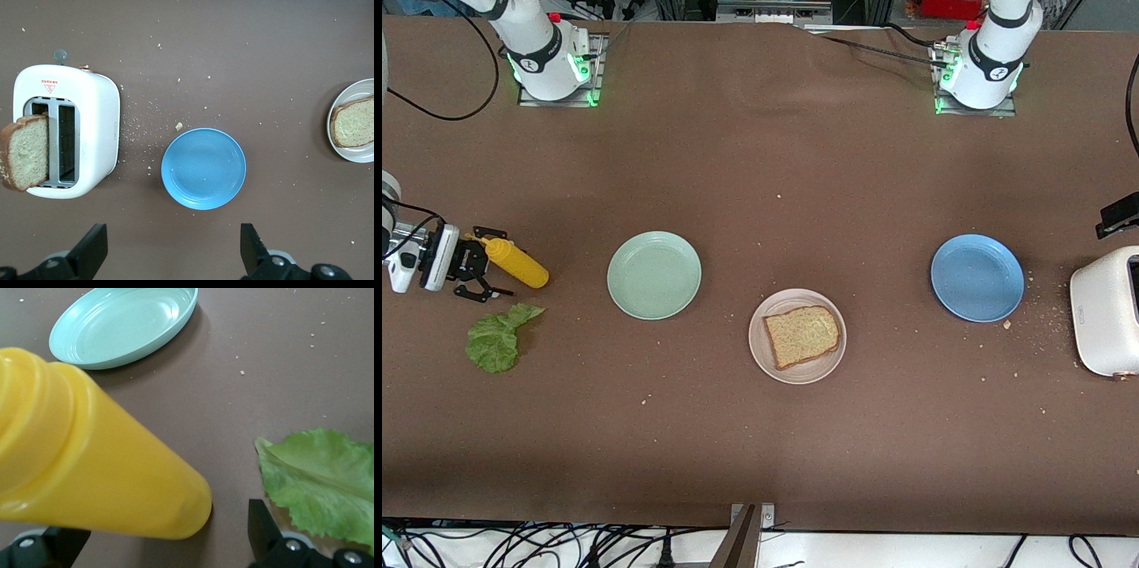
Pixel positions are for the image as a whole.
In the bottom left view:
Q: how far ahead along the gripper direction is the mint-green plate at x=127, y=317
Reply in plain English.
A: Still 23.2 cm.
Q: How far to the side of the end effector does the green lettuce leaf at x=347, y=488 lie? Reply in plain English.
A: It comes to 10.4 cm to the right.
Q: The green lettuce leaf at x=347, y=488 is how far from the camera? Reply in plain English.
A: Close to 16.3 cm.
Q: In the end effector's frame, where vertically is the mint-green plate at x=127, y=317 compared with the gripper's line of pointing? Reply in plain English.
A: I'd say 15.1 cm up.
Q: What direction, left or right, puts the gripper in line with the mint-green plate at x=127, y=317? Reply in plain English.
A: Left, no doubt.
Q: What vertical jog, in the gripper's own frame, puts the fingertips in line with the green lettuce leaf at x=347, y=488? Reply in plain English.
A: About 0.9 cm up.
